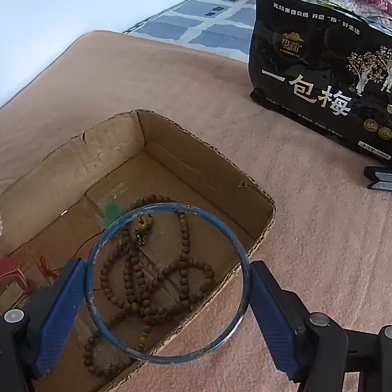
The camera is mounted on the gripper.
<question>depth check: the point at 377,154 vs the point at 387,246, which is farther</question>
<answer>the point at 377,154</answer>
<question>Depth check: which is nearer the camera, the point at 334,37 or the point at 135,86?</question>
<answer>the point at 334,37</answer>
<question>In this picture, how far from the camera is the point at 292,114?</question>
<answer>around 12.8 inches</answer>
